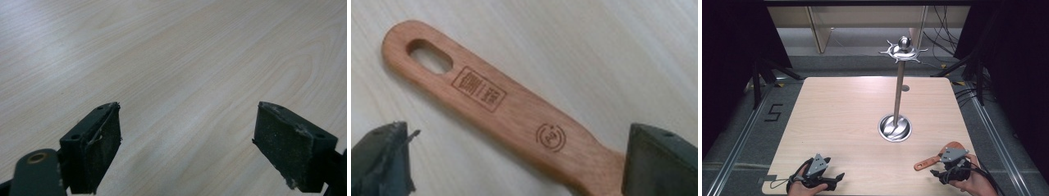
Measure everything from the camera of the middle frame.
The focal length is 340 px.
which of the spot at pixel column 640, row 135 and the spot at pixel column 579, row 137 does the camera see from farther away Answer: The spot at pixel column 579, row 137.
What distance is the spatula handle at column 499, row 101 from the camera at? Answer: Around 139 millimetres.
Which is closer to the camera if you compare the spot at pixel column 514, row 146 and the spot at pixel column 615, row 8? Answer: The spot at pixel column 514, row 146.
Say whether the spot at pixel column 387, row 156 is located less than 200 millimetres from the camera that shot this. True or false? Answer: True.
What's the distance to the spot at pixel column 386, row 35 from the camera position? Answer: Around 140 millimetres.
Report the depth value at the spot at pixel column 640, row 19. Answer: Around 181 millimetres.
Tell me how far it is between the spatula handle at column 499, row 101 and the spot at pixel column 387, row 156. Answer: Around 68 millimetres.
